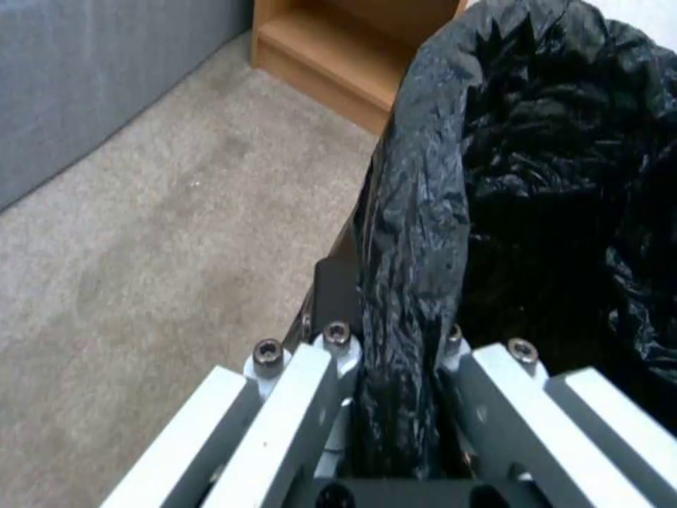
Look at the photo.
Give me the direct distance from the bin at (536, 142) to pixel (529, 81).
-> 2.8 cm
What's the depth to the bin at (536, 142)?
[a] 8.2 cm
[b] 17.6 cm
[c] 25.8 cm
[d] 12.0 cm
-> [b] 17.6 cm
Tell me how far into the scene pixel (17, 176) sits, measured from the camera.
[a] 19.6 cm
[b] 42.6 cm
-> [b] 42.6 cm
